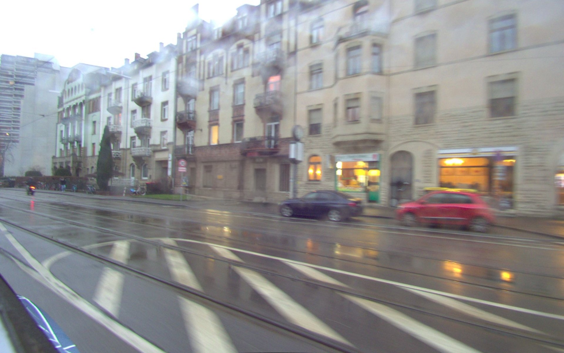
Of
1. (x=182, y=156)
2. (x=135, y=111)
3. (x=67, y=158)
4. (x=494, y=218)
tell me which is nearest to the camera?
(x=494, y=218)

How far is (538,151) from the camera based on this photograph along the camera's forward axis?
14667 mm

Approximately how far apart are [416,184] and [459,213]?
6.59m

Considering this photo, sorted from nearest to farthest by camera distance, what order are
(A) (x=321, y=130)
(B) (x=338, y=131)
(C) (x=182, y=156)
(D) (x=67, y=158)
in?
(B) (x=338, y=131), (A) (x=321, y=130), (C) (x=182, y=156), (D) (x=67, y=158)

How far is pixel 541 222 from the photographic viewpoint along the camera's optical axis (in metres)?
14.6

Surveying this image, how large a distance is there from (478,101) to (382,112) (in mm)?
5158

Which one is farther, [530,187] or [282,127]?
[282,127]

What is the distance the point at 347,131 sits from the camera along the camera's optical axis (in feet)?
64.4

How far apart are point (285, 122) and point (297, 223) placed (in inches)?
518

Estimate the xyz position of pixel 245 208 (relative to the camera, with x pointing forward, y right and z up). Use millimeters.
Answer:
(19495, -2120, -2142)

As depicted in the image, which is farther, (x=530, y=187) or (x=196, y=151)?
(x=196, y=151)

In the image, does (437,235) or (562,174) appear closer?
(437,235)

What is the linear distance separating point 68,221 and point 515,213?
2031 centimetres

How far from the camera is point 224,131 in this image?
28535 mm

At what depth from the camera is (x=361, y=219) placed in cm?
1485

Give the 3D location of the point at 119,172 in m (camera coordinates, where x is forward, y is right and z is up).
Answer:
(40.64, -21.99, 0.35)

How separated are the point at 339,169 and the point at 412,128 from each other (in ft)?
17.7

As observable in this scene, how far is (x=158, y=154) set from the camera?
35.1 meters

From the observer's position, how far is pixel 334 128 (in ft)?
68.5

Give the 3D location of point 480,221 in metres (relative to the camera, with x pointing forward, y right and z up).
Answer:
(11.24, 7.79, -1.70)

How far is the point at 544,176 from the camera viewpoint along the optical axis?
1447 cm

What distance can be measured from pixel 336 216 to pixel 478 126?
9718 millimetres

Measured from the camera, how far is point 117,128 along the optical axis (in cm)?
4027
